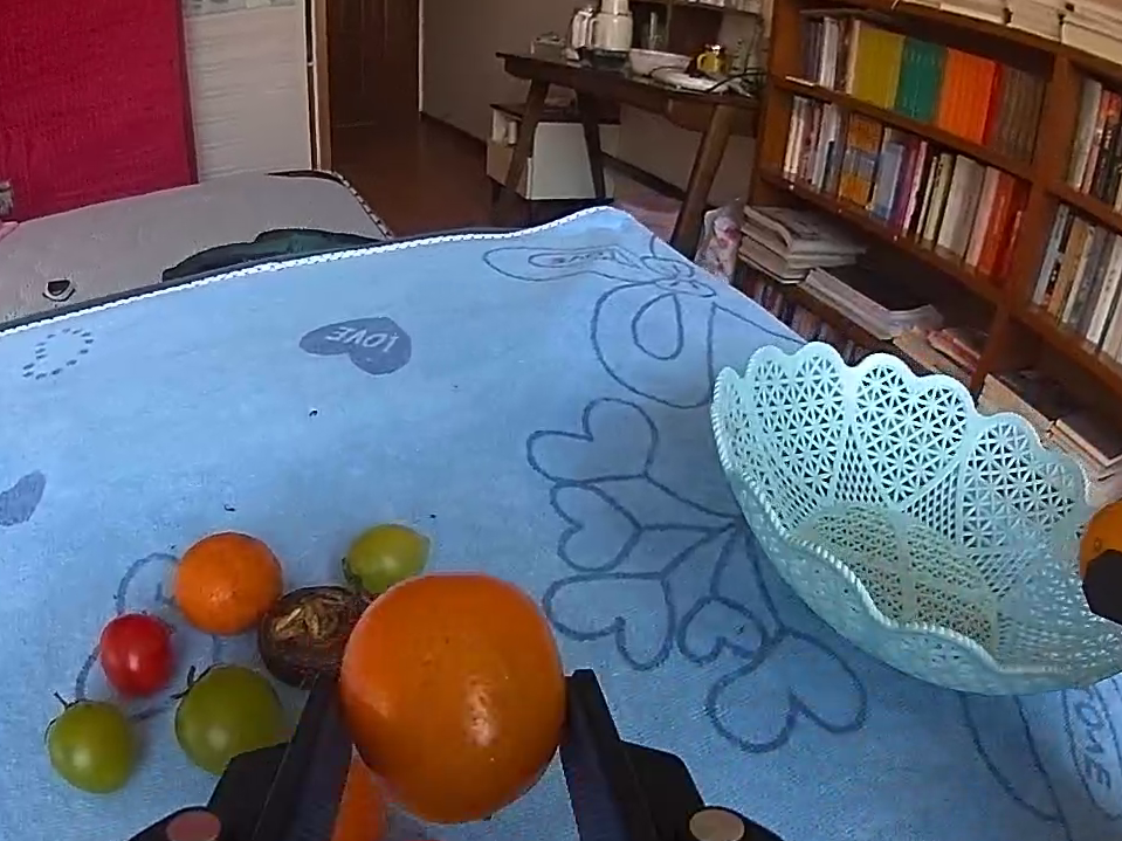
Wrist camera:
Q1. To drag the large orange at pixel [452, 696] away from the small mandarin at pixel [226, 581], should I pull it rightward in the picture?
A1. yes

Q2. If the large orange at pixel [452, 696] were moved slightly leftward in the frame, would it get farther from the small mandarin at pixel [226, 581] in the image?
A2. no

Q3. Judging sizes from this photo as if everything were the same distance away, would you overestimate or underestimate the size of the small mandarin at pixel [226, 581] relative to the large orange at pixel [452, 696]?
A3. underestimate

